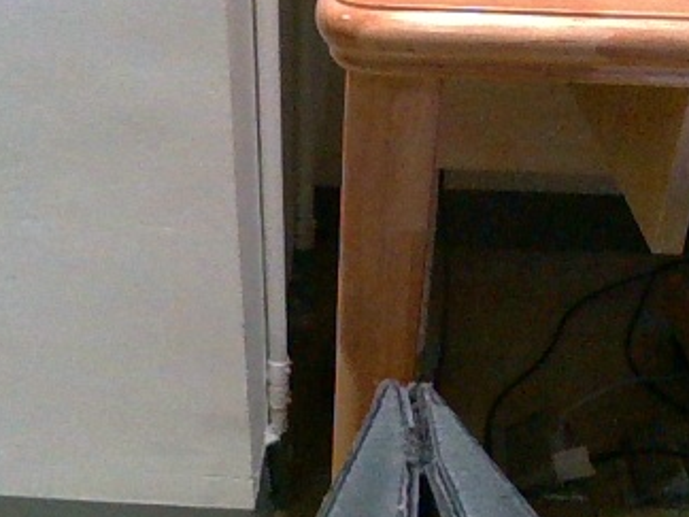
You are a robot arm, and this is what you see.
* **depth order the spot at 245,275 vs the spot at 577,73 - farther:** spot at 245,275
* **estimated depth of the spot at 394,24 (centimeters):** 30.4
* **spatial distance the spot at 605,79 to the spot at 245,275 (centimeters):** 49.4
